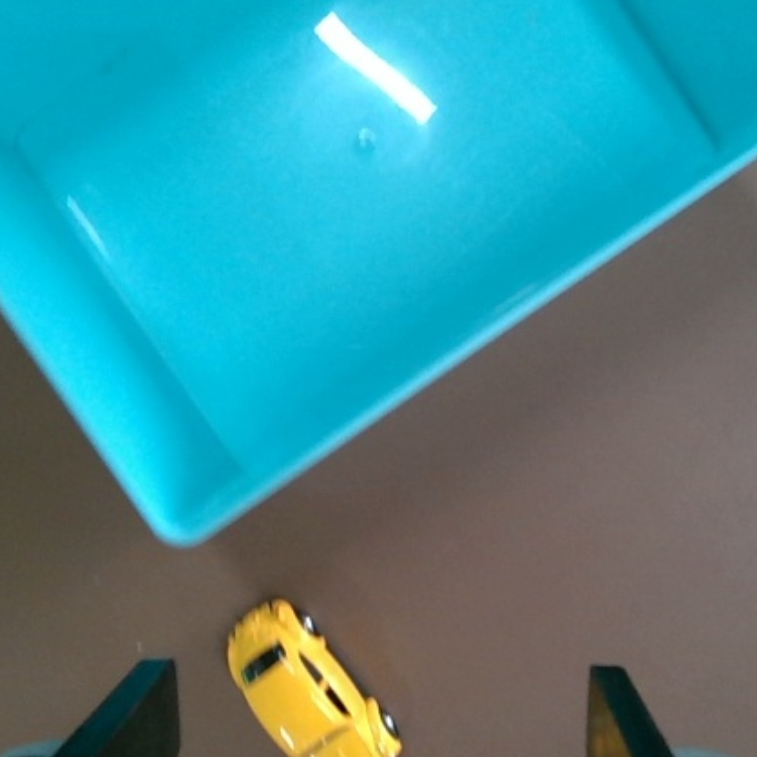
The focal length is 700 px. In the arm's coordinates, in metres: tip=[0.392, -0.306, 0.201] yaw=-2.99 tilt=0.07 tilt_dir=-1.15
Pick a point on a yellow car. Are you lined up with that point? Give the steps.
Yellow car: at (332, 728)
Going straight down, the gripper lands at: (418, 518)
Error right in the picture ≈ -0.043 m
Error up in the picture ≈ -0.101 m
Picture right, in the arm's axes = (cos(yaw), sin(yaw)) = (cos(-2.99), sin(-2.99)) = (-0.989, -0.151)
Picture up, in the arm's axes = (-sin(yaw), cos(yaw)) = (0.151, -0.989)
Move = error right * picture right + error up * picture up = -0.043 * (-0.989, -0.151) + (-0.101) * (0.151, -0.989) = (0.027, 0.106) m
Target = tip + move = (0.392, -0.306) + (0.027, 0.106) = (0.419, -0.200) m
Distance to move = sqrt(0.027^2 + 0.106^2) = 0.109 m
Lined up (within 0.02 m)? 0.109 >= 0.02, so no
